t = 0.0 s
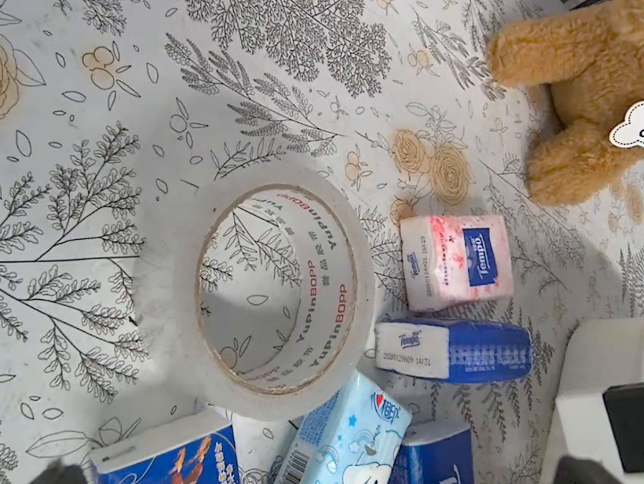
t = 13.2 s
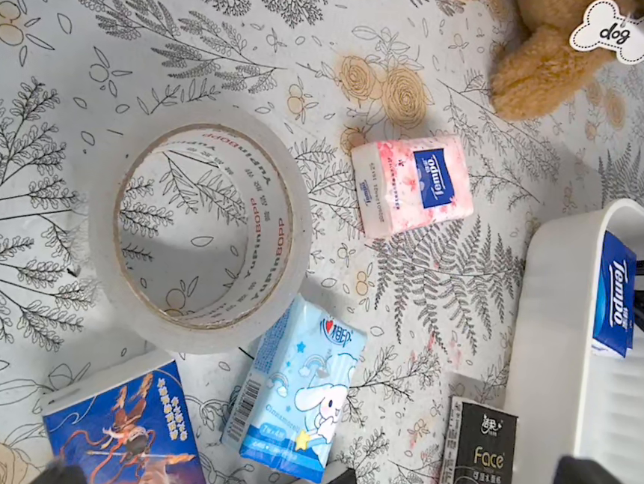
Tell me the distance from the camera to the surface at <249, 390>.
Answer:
0.248 m
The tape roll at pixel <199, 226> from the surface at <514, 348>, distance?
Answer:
0.250 m
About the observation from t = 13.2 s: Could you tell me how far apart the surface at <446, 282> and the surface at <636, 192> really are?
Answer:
0.296 m
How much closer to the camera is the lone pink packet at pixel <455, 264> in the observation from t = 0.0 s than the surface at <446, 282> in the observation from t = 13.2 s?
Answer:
0.052 m
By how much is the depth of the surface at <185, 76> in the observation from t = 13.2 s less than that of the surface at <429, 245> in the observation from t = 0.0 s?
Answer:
0.046 m
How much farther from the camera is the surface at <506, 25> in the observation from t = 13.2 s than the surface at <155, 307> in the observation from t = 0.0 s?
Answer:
0.189 m
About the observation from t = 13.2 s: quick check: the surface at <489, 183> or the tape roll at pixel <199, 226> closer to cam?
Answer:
the tape roll at pixel <199, 226>
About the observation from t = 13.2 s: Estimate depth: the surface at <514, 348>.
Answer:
0.379 m
